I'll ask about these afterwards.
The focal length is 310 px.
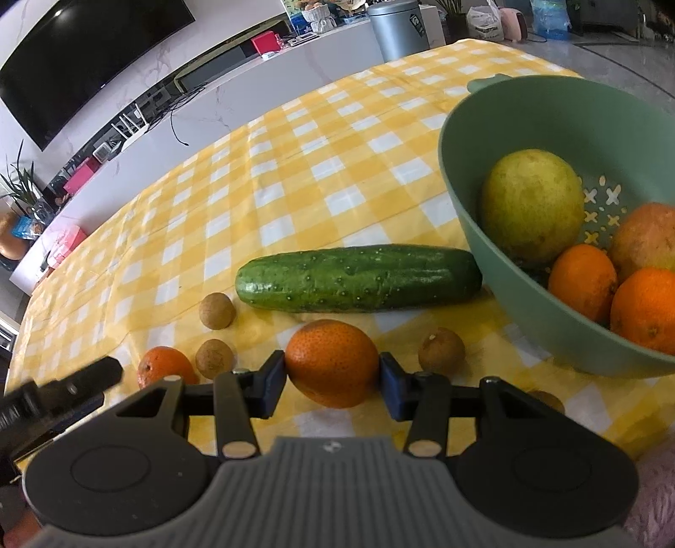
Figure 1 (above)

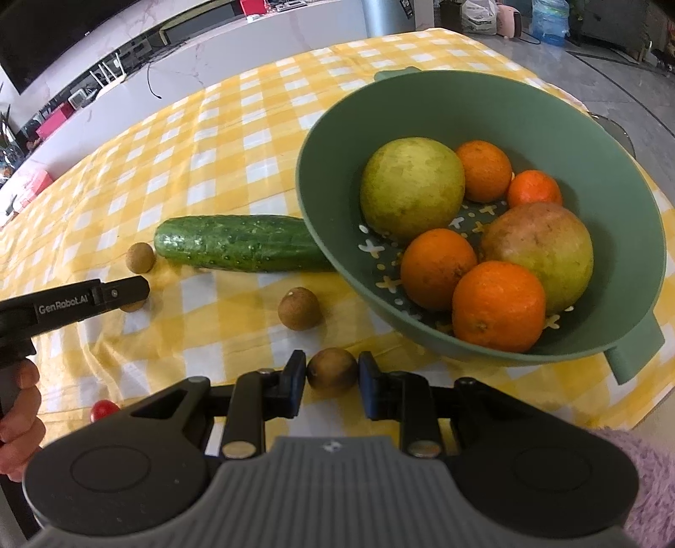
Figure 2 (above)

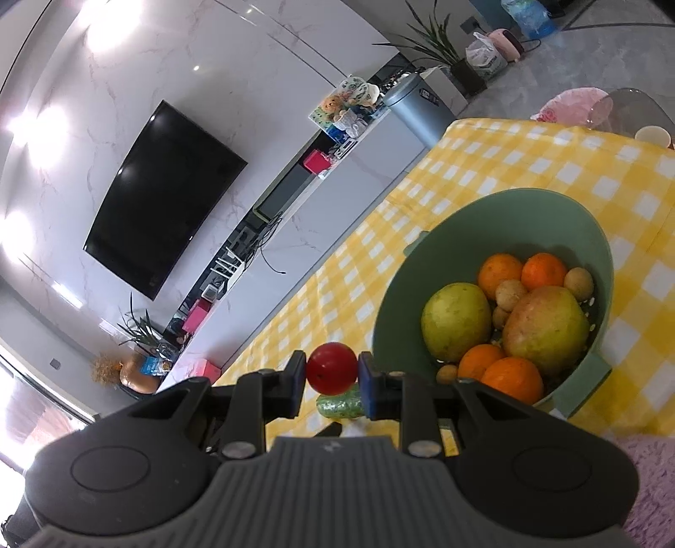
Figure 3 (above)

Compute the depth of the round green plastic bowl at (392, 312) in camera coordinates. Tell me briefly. 27.9 centimeters.
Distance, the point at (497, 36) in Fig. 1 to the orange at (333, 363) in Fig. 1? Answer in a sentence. They're about 215.6 centimeters apart.
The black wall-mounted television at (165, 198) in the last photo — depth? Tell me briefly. Around 175.1 centimeters.
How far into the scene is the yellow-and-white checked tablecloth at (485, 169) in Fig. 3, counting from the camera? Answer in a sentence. That's 40.4 centimeters.
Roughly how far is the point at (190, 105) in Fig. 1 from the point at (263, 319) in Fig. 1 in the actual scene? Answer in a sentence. It's about 155.5 centimeters.
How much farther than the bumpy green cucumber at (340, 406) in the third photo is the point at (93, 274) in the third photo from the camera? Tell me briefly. Looks like 166.0 centimeters.
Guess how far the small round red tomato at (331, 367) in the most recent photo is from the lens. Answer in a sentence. I'd say 12.8 centimeters.
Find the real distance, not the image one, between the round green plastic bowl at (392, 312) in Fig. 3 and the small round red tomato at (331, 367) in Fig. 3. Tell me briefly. Estimated: 16.0 centimeters.
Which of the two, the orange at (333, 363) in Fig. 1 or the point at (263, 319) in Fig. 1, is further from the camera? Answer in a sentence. It's the point at (263, 319) in Fig. 1.
